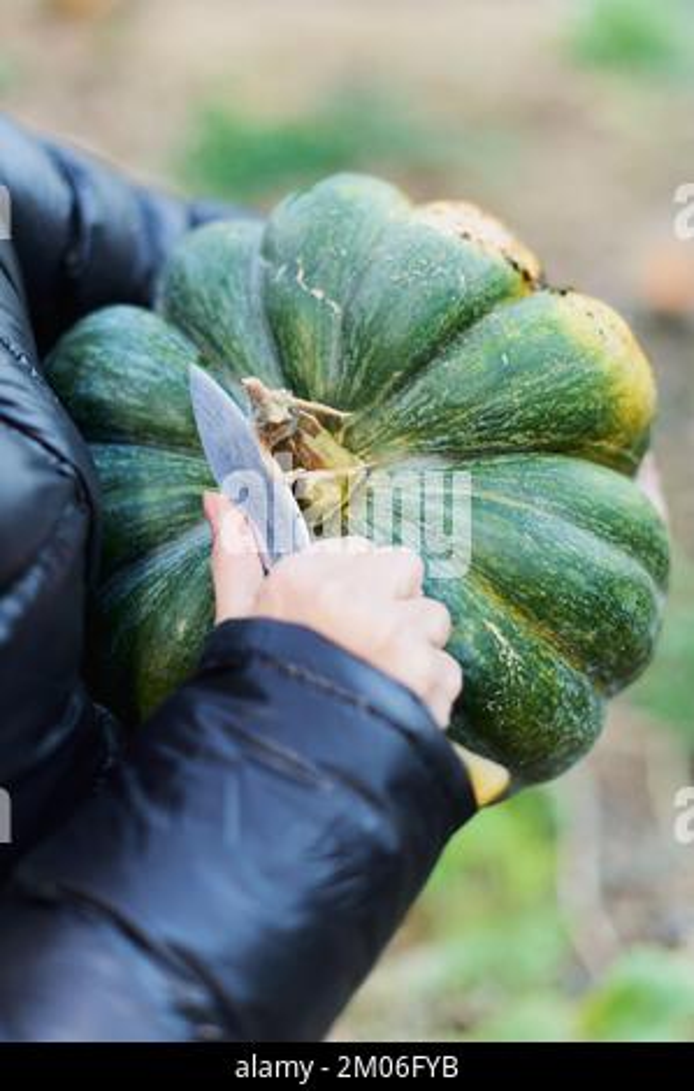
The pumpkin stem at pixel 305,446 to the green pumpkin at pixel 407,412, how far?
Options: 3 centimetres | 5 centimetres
5 centimetres
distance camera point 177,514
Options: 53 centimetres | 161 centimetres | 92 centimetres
92 centimetres
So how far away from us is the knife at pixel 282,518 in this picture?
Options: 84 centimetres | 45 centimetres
84 centimetres
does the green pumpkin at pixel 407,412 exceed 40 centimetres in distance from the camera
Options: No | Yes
Yes
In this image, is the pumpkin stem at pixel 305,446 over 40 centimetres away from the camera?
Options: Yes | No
Yes
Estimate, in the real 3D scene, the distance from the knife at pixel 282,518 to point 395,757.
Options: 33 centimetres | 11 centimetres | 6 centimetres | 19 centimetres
11 centimetres
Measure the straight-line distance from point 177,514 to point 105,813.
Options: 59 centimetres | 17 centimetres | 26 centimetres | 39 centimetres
17 centimetres
